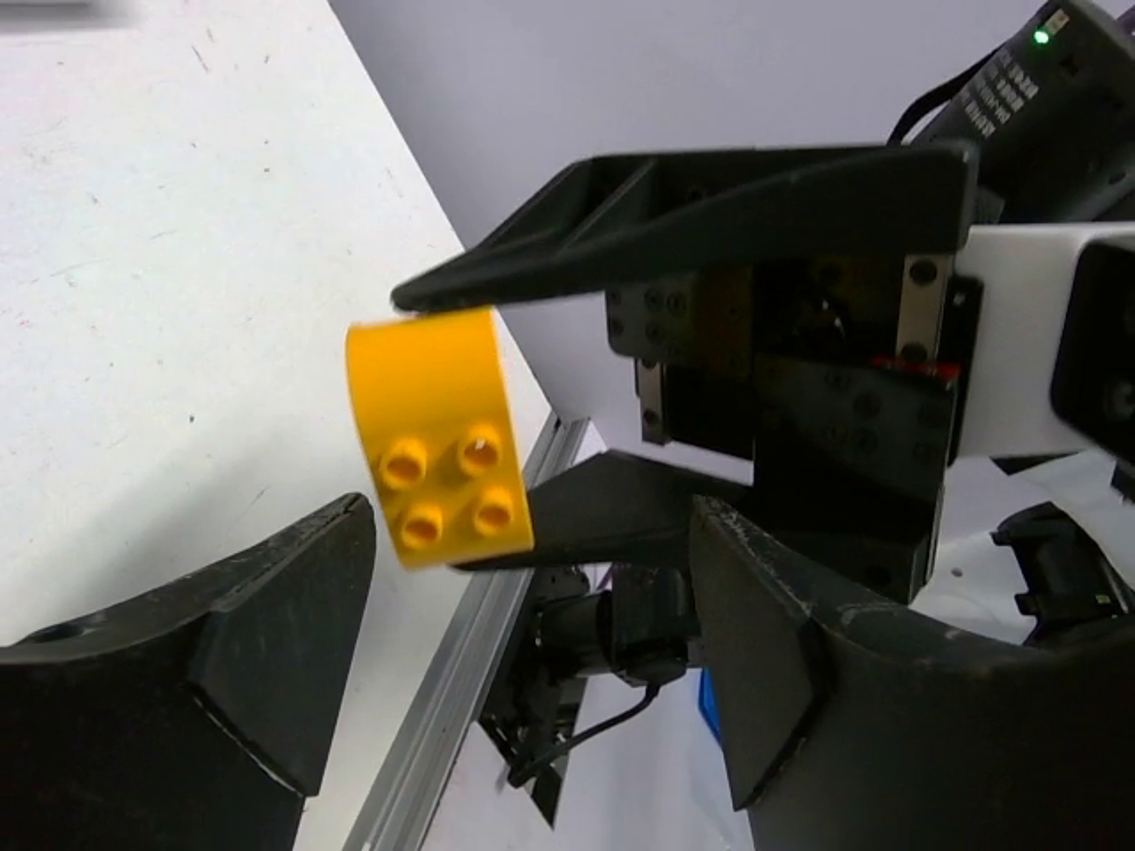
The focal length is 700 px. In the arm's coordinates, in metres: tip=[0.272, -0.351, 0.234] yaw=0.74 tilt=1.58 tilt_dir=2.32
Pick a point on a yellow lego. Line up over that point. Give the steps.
Yellow lego: pixel (422, 376)
Where the gripper would land: (499, 519)
Offset right in the image ≈ -0.031 m
Offset up in the image ≈ 0.018 m
Image right, in the arm's axes = (cos(yaw), sin(yaw)) = (cos(0.74), sin(0.74)) = (0.738, 0.674)
Image up, in the arm's axes = (-sin(yaw), cos(yaw)) = (-0.674, 0.738)
Move = offset right * image right + offset up * image up = -0.031 * (0.738, 0.674) + 0.018 * (-0.674, 0.738) = (-0.035, -0.008) m
Target = tip + move = (0.272, -0.351) + (-0.035, -0.008) = (0.237, -0.359) m
Length of the move = sqrt((-0.035)^2 + (-0.008)^2) = 0.036 m
Lined up before moving (within 0.02 m)? 0.036 >= 0.02, so no
